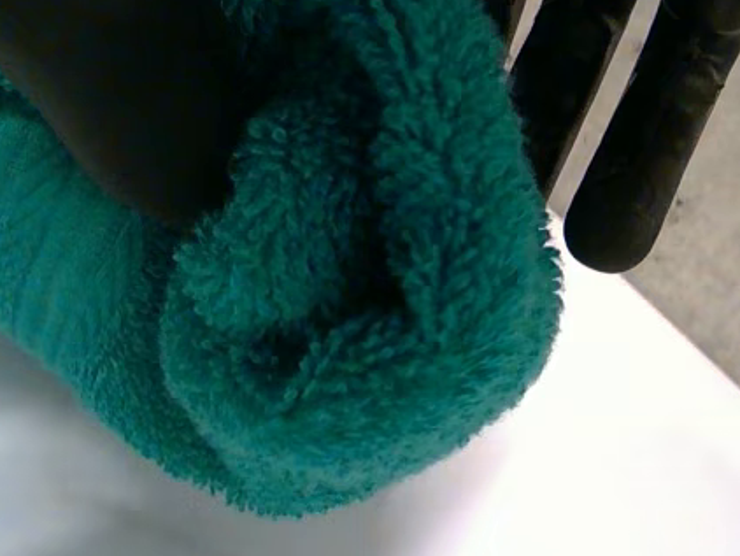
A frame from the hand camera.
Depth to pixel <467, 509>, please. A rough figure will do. 23 centimeters
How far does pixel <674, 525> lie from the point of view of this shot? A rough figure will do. 30 centimeters
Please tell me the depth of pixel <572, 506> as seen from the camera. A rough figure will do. 27 centimeters
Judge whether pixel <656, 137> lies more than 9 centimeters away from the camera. Yes
